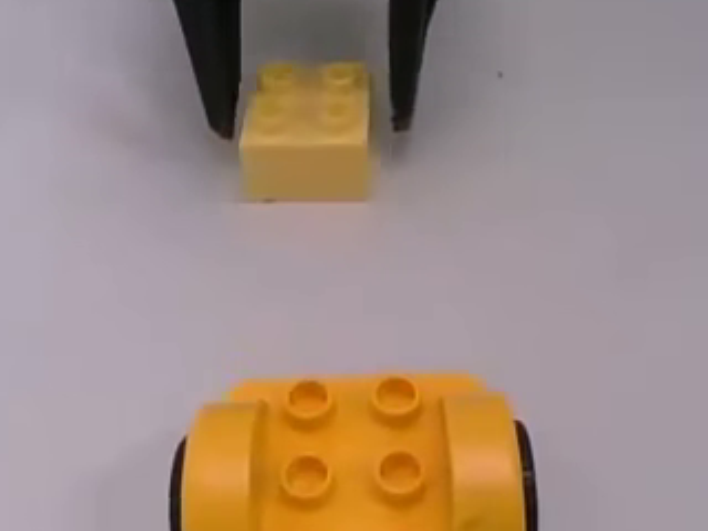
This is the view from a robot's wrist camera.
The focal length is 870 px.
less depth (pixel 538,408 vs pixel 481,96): pixel 538,408
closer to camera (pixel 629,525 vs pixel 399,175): pixel 629,525
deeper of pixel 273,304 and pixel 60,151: pixel 60,151
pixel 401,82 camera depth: 8.8 in
